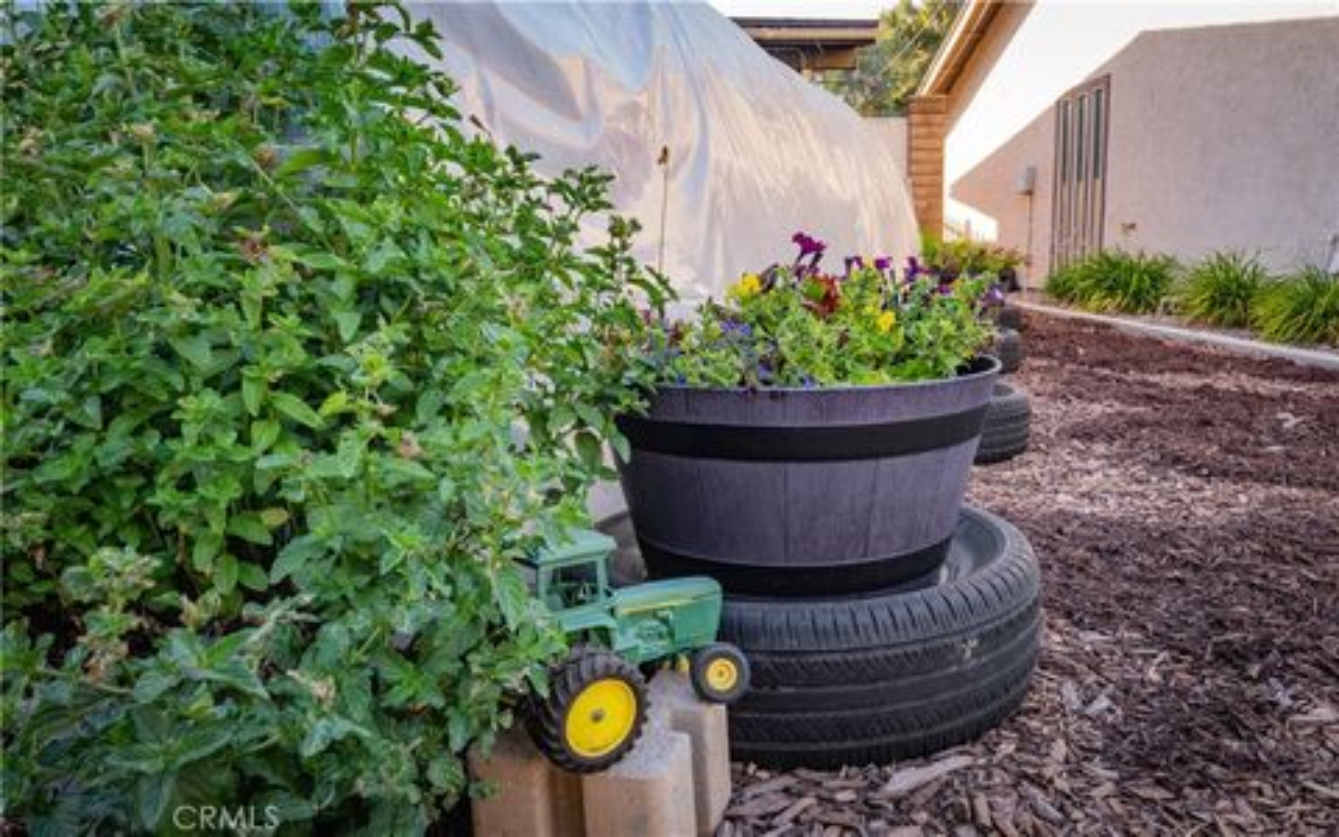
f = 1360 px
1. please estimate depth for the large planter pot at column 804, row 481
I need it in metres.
1.815 metres
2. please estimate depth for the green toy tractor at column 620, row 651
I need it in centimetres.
166.7 centimetres
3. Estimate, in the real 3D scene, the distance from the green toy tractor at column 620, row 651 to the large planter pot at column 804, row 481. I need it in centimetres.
34.6 centimetres
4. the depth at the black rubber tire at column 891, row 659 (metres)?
1.793 metres
